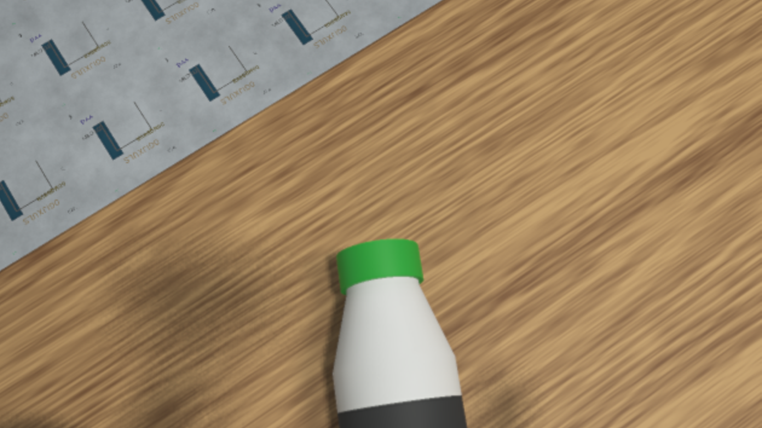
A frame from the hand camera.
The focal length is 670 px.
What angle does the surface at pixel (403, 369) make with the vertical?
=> 84 degrees
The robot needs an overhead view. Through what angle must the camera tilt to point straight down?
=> 18 degrees
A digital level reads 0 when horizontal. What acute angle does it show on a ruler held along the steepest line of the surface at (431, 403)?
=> 26 degrees
